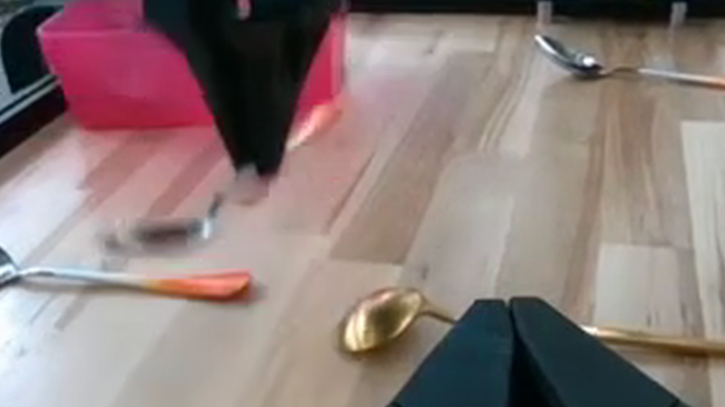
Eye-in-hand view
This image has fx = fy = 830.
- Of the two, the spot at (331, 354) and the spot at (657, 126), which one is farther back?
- The spot at (657, 126).
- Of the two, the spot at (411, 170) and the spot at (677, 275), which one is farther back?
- The spot at (411, 170).
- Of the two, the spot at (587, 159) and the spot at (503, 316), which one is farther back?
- The spot at (587, 159).
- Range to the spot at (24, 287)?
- 40.4 cm.
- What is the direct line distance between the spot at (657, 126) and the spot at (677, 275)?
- 15.7 cm.
